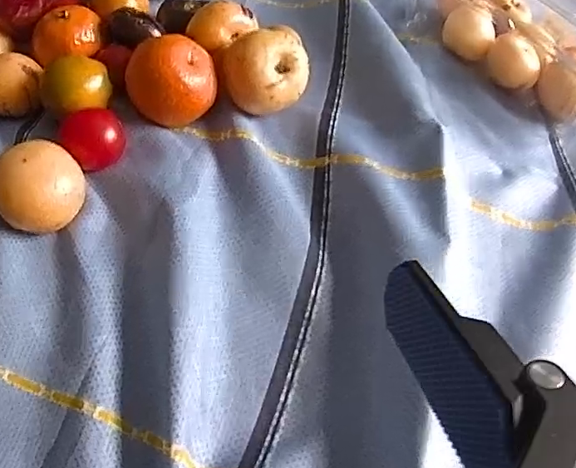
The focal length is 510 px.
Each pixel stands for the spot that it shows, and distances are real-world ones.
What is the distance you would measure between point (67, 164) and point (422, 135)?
0.582 feet

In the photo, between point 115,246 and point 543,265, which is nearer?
point 115,246

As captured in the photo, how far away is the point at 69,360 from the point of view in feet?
0.575

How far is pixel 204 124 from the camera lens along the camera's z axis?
0.258 meters

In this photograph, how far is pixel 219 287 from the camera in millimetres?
204

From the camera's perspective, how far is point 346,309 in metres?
0.208

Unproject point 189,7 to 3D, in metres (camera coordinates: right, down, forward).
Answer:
(-0.060, -0.142, 0.296)

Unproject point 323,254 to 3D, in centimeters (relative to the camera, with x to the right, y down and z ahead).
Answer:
(1.6, 0.9, 22.3)

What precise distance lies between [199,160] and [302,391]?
0.120m

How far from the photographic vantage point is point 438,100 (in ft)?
0.993

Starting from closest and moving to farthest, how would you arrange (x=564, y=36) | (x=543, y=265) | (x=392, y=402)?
(x=392, y=402) → (x=543, y=265) → (x=564, y=36)

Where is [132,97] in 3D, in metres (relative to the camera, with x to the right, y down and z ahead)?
(-0.078, -0.068, 0.241)

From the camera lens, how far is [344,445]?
0.566 feet

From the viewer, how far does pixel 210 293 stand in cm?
20.0

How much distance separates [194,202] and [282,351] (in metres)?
0.078

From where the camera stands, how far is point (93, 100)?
0.753 feet

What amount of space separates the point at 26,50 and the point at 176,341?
19.9 centimetres

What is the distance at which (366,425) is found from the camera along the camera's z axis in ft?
0.582

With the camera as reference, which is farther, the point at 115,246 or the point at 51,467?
the point at 115,246

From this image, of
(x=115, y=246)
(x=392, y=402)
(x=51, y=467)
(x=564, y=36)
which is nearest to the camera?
(x=51, y=467)

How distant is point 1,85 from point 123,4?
0.094 meters

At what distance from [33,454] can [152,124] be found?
17.0 cm

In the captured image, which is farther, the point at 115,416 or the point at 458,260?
the point at 458,260
